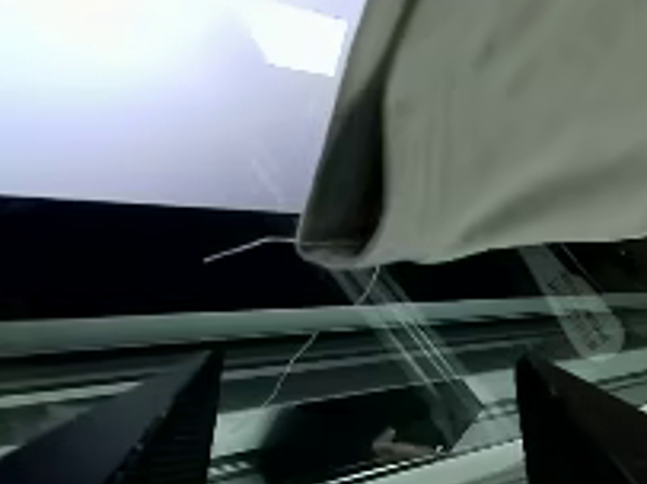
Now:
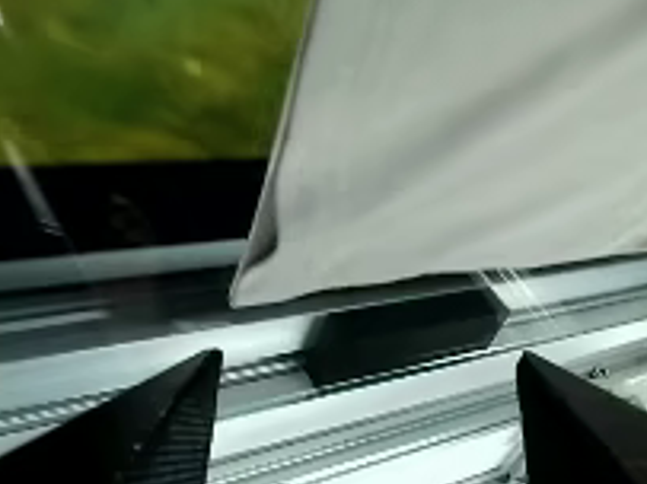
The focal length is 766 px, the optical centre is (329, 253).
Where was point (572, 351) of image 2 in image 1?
[517, 454]
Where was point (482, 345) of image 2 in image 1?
[443, 443]
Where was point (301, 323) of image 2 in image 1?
[277, 409]
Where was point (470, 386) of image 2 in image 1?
out of view
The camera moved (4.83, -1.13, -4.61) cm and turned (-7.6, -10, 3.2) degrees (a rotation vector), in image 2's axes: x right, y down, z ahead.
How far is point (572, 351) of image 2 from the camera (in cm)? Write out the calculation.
Same point in image 1: (517, 454)
Lens distortion: small
Without the rotation = (517, 454) rotated by (7.6, 10, -3.2) degrees = (669, 342)
Shift in x = 669 - 572 = 97 px
Pixels from centre = 669 - 329 = 340 px
Depth = (focal length * move right - pixels from centre * move ahead) / shift = (766 * 4.83 - 340 * (-4.61)) / 97 = (3699.78 - (-1567.4)) / 97 = 5267.18 / 97 = 54.3 cm
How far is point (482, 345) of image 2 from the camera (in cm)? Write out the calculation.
Same point in image 1: (443, 443)
Lens distortion: small
Without the rotation = (443, 443) rotated by (7.6, 10, -3.2) degrees = (588, 333)
Shift in x = 588 - 482 = 106 px
Pixels from centre = 588 - 329 = 259 px
Depth = (focal length * move right - pixels from centre * move ahead) / shift = (766 * 4.83 - 259 * (-4.61)) / 106 = (3699.78 - (-1193.99)) / 106 = 4893.77 / 106 = 46.2 cm
